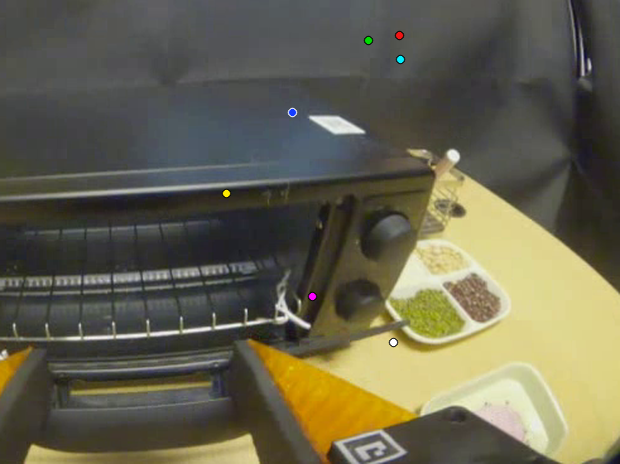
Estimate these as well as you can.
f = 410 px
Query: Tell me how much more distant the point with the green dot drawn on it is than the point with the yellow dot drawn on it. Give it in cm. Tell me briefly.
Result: By about 37.3 cm.
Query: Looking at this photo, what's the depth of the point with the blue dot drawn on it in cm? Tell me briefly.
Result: Close to 33.1 cm.
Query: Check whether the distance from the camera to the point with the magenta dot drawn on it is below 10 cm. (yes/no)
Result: No.
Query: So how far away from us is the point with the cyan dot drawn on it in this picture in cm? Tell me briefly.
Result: Depth: 62.1 cm.
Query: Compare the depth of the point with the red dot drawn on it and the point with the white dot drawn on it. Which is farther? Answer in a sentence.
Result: The point with the red dot drawn on it is more distant.
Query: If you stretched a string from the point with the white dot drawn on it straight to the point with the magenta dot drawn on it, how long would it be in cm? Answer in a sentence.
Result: They're about 14.4 cm apart.
